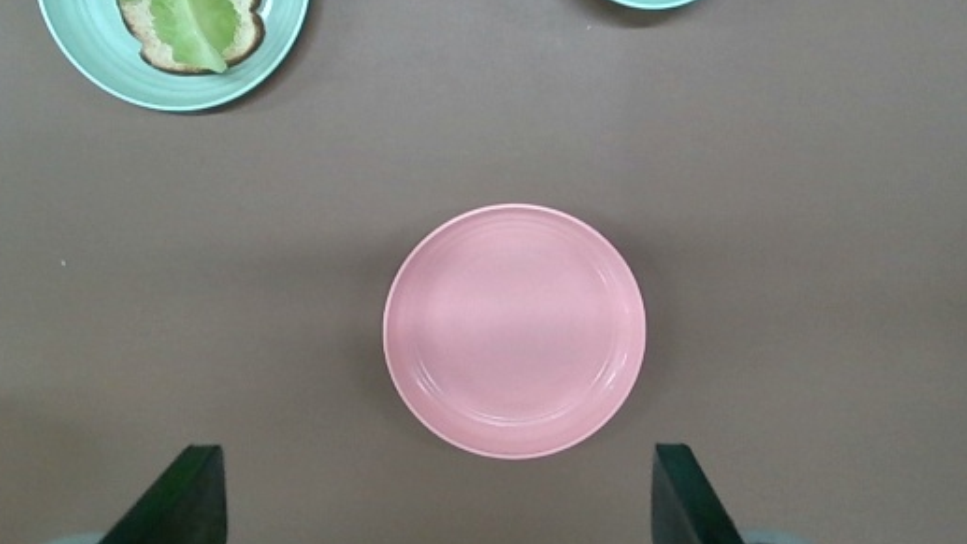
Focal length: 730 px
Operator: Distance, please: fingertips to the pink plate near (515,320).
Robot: 40.6 cm
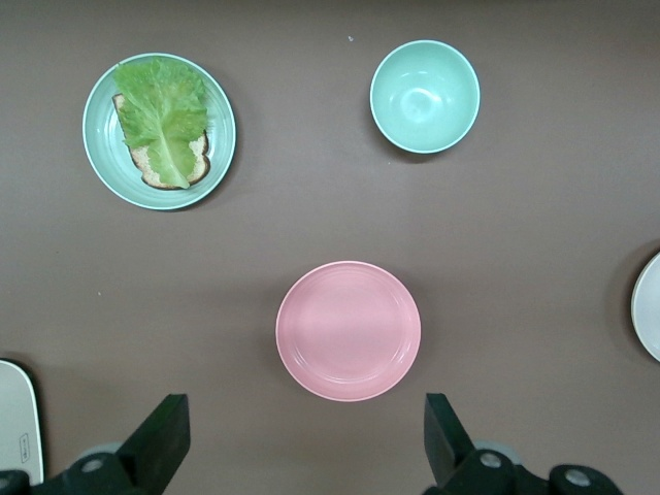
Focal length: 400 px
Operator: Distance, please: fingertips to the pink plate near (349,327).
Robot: 40.6 cm
